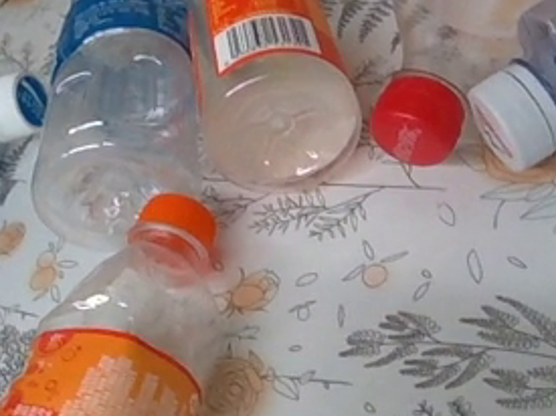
**Question:** Would the red cap at pixel <419, 114> be too wide for fingers opened to 1 centimeter? Format: JSON
**Answer:** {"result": true}

**Question:** To place the red cap at pixel <419, 114> at the horizontal centre of the image, should we move it left or right? Format: JSON
**Answer:** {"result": "left"}

